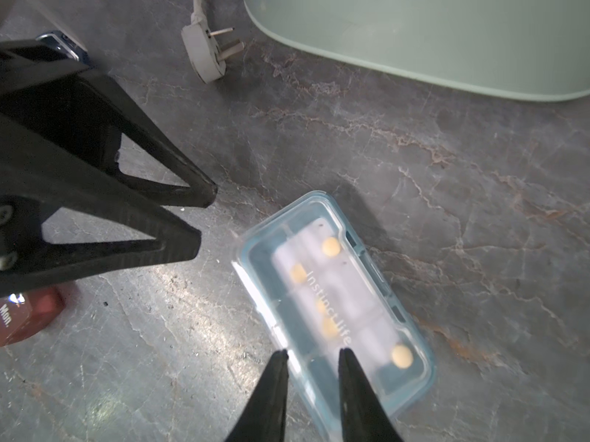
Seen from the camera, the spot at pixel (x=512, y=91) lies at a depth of 12 cm.
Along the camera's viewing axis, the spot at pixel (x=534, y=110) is 14 cm out.
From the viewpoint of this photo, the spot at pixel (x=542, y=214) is 13 cm away.
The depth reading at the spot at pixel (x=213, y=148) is 19 cm.
